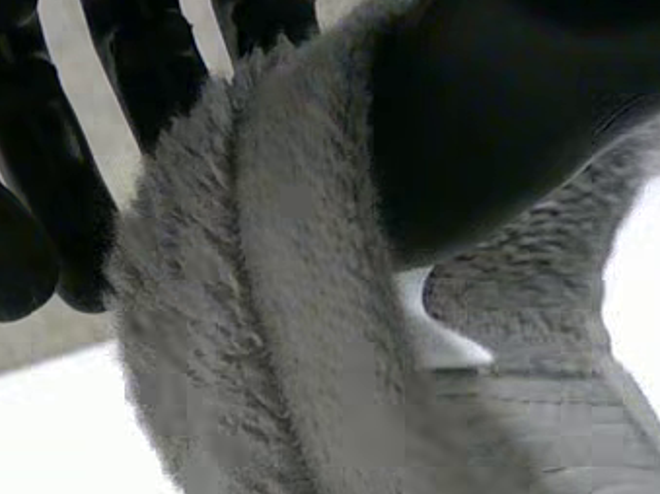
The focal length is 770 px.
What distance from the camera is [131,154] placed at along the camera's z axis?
0.643 metres

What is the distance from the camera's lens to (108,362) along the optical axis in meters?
0.625

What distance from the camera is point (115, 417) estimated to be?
1.789 ft

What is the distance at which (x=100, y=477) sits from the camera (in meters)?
0.481

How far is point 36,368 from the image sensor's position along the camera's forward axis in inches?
25.30

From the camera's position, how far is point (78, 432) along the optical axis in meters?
0.534

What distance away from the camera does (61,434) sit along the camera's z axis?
1.756 ft

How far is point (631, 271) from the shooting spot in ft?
2.088

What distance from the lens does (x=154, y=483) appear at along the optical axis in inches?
18.44
